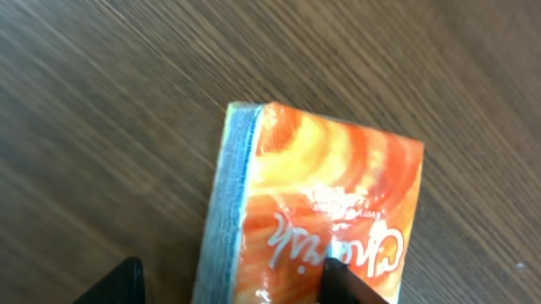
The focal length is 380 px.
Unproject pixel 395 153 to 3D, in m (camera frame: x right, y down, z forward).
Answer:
(0.032, 0.000, 0.102)

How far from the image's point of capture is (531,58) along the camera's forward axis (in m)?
0.163

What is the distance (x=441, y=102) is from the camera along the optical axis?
0.473 feet

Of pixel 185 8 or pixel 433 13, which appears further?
pixel 433 13

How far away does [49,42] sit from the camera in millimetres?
91

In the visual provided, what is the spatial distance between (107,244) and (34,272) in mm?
19

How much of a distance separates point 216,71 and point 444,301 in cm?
11.7

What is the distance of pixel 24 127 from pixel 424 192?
0.130 metres

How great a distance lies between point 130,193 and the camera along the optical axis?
0.329 feet

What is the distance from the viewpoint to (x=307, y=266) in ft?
0.292

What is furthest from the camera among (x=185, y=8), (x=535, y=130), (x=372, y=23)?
(x=535, y=130)

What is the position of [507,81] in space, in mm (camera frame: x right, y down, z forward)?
(94, -28, 158)

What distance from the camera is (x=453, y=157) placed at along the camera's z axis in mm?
147

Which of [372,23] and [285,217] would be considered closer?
[285,217]

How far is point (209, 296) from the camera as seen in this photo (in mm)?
91

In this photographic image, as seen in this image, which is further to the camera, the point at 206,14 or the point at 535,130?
the point at 535,130

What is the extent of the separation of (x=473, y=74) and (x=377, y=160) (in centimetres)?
7.9

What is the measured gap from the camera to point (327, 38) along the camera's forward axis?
0.409 ft

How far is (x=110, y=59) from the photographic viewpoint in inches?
3.84

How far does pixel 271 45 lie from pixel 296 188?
0.167 feet

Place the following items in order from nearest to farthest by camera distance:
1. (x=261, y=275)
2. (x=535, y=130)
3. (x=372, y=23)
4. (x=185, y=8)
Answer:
(x=261, y=275) → (x=185, y=8) → (x=372, y=23) → (x=535, y=130)

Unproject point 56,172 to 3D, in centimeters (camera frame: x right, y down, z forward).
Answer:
(-5.6, 0.5, 9.3)

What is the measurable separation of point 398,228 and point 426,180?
0.045 metres
